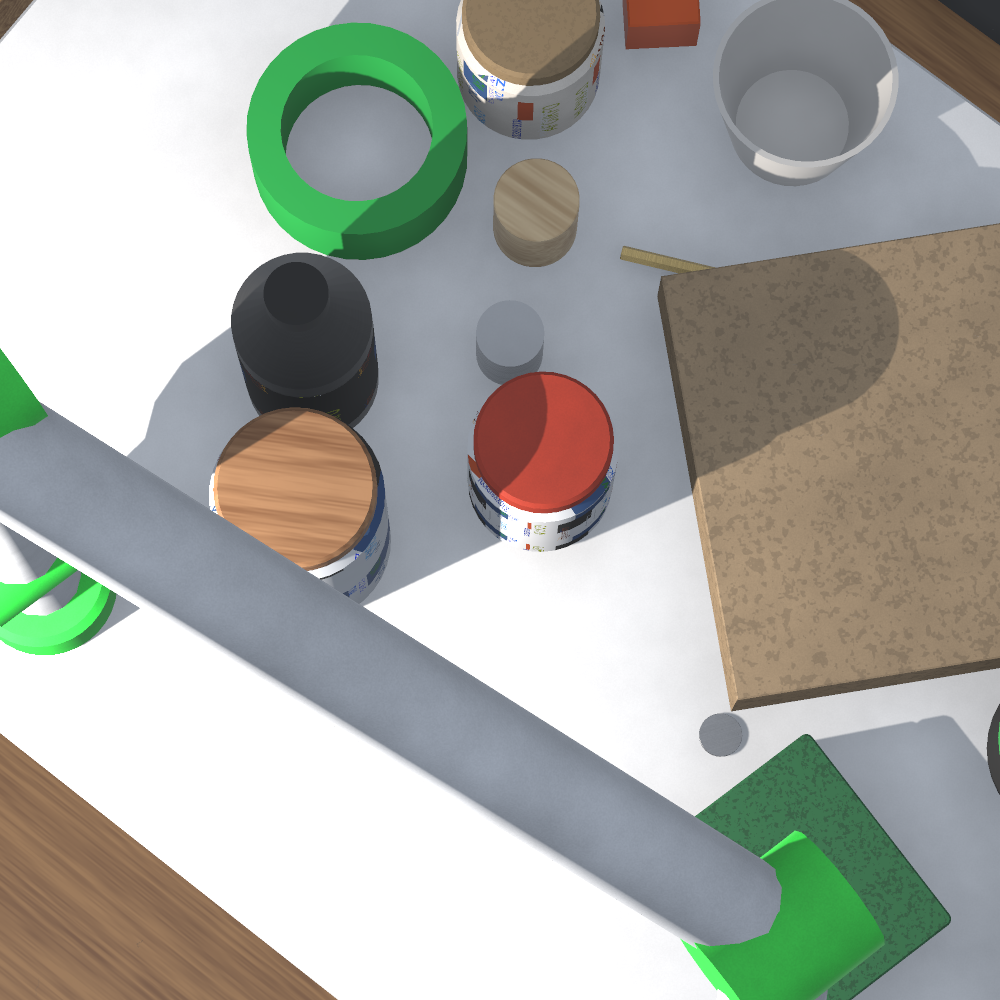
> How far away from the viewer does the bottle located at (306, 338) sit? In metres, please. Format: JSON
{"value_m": 1.63}
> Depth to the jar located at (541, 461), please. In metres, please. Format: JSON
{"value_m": 1.66}
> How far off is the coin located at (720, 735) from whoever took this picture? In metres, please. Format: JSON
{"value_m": 1.74}
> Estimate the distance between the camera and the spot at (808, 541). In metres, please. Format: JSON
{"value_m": 1.72}
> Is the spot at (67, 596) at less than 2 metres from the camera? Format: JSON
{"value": true}
